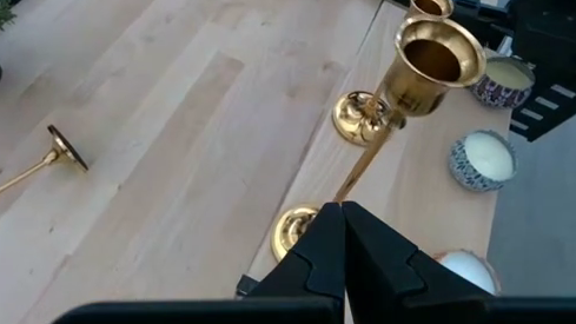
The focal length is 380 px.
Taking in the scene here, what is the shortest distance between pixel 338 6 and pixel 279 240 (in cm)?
51.4

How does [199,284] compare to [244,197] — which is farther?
[244,197]

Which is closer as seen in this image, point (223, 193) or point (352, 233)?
point (352, 233)

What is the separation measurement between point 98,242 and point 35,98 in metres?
0.224

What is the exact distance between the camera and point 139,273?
0.443 metres

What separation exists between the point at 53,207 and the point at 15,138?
111mm

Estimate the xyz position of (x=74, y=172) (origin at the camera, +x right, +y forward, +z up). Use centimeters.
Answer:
(-26.5, 48.2, -1.3)

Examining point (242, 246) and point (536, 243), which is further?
point (536, 243)

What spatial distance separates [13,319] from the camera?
15.99 inches

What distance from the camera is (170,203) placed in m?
0.484

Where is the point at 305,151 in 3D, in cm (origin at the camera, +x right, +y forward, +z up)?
(2.6, 54.5, 1.5)

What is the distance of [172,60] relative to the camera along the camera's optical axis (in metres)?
0.577

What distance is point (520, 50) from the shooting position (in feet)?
1.158

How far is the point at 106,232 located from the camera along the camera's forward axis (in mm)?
457

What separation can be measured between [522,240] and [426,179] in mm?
1346

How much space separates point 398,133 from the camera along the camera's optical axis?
404 millimetres

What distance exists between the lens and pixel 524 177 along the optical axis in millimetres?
1584

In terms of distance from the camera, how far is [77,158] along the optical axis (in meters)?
0.448

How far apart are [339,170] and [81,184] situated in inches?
12.69

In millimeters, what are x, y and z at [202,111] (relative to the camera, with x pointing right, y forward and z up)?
(-123, 548, 73)

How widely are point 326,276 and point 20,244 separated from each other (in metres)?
0.488

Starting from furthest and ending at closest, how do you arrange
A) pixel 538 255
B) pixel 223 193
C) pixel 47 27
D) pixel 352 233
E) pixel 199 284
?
pixel 538 255 > pixel 47 27 > pixel 223 193 > pixel 199 284 > pixel 352 233

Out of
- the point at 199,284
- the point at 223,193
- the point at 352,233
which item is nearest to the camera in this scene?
the point at 352,233
